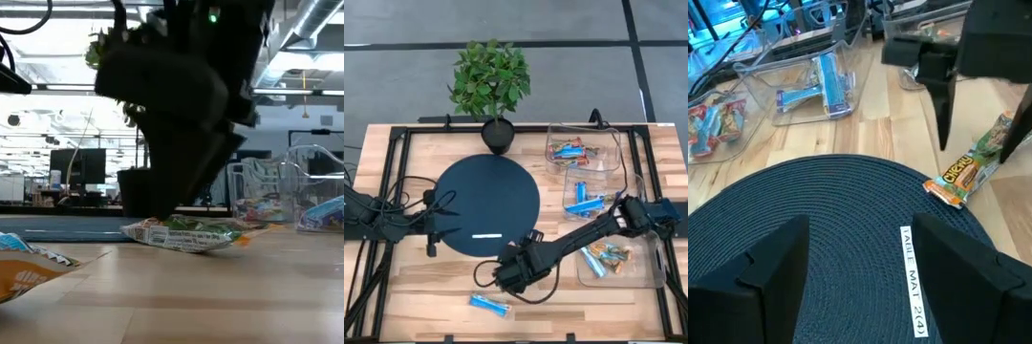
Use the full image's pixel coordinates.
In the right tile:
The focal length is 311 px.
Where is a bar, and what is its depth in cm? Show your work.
Pixel: (983, 157)
Edge pixels: (968, 151), (990, 176)
Size in pixels = sqrt((990 - 968)^2 + (176 - 151)^2) = 33 px
Real size ≈ 3.1 cm
Depth = focal length * real size / size in pixels = 311 * 3.1 / 33 = 29.2 cm
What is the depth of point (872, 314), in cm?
23.4
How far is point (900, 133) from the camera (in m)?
0.389
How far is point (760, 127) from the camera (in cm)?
51.3
